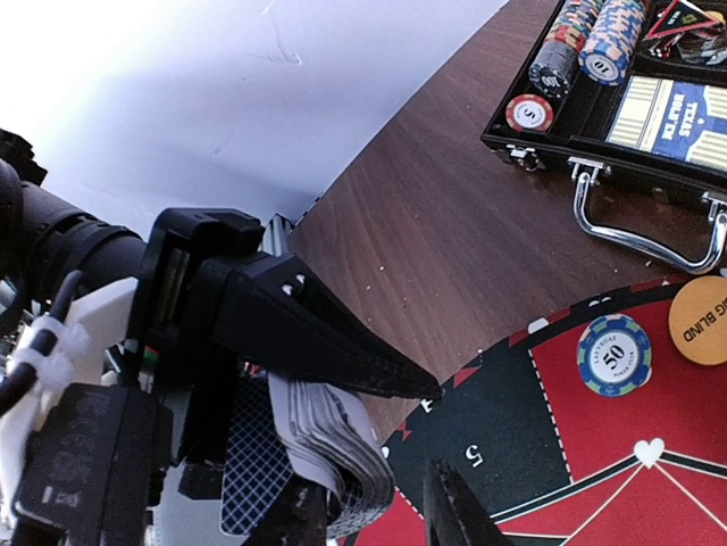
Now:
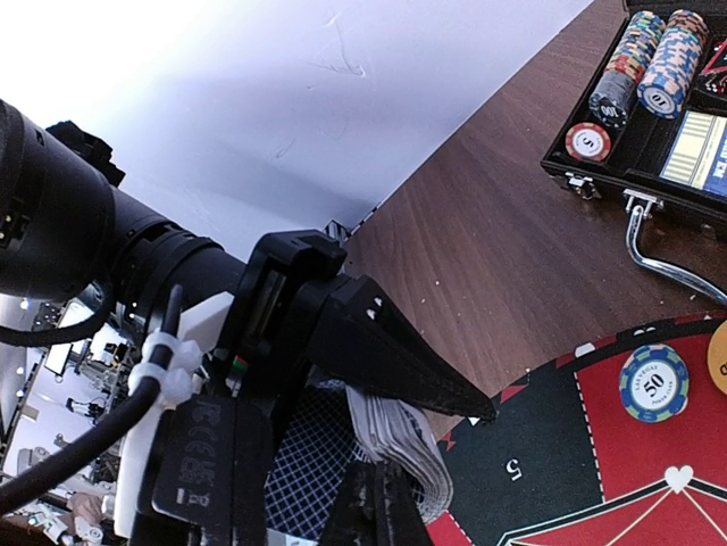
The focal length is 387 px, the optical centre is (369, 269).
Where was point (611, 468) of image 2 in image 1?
[576, 446]
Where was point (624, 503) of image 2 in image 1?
[594, 482]
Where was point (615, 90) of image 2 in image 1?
[555, 59]
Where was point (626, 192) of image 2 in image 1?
[571, 160]
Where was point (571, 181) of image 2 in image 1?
[513, 153]
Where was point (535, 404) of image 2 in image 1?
[490, 385]
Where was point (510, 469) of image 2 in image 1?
[470, 455]
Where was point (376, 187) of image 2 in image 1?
[317, 175]
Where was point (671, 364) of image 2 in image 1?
[631, 334]
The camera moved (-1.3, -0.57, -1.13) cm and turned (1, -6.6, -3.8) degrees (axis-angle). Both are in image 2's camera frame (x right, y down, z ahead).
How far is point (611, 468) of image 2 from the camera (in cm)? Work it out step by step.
In image 1: (576, 446)
Lens distortion: too large to triangulate
Depth ≈ 17.2 cm
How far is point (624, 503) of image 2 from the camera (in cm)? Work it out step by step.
In image 1: (594, 482)
Lens distortion: too large to triangulate
Depth ≈ 15.5 cm
